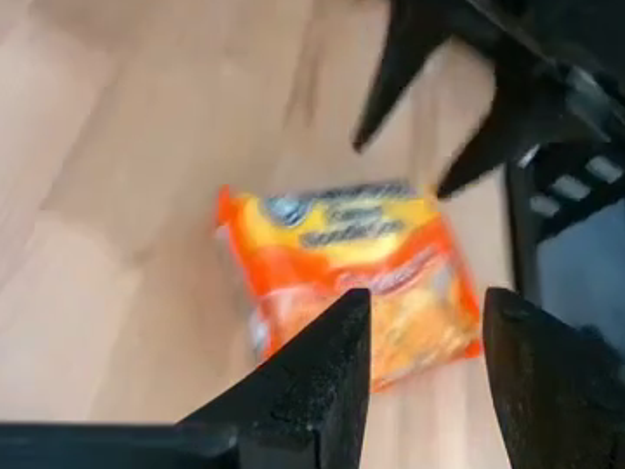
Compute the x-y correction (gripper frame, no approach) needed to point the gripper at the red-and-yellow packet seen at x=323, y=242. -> 3.5 cm left / 5.4 cm down.
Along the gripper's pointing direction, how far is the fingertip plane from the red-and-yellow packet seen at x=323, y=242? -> 15.9 cm forward.
